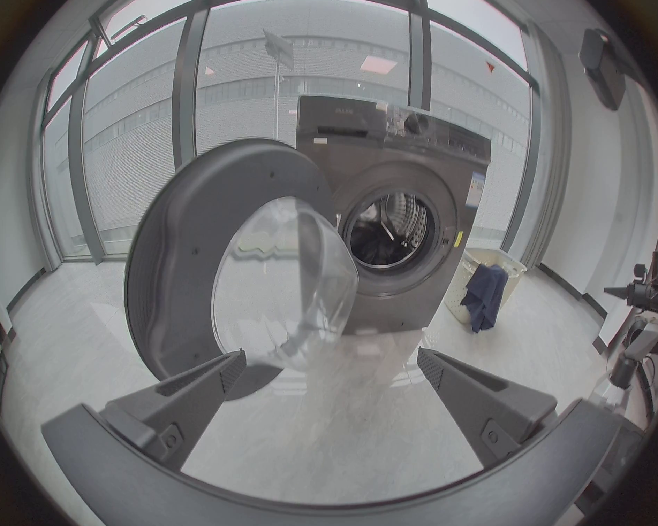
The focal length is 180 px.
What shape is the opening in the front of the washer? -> Round
If you stretched a string from point column 428, row 180 straight to the machine located at column 405, row 223, how long would it be? Answer in a sentence. -> They're about 12.6 inches apart.
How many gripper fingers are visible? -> There are two gripper fingers.
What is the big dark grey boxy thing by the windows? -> A front-loading washing machine
Is it the case that the machine located at column 405, row 223 lies farther from the camera than point column 346, row 156? (yes/no) -> Yes
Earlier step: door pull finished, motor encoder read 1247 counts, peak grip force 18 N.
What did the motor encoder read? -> 1247 counts
